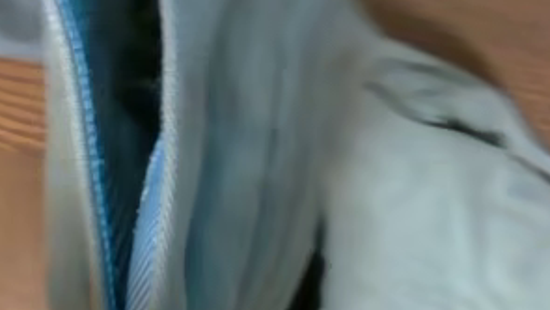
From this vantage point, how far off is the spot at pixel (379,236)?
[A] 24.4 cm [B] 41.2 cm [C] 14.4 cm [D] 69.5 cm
[B]
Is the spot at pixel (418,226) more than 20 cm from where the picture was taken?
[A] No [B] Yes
[B]
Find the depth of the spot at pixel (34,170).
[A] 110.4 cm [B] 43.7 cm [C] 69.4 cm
[B]
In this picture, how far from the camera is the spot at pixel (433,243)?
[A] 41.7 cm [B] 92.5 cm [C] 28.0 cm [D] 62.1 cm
[A]
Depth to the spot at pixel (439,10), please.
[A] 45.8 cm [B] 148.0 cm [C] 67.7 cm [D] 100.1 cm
[A]
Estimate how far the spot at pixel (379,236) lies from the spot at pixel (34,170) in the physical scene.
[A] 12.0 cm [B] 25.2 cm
[B]
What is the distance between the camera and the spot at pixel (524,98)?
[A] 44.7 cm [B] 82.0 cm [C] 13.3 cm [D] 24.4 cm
[A]
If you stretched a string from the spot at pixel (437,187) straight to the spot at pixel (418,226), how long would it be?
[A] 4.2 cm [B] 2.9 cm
[B]
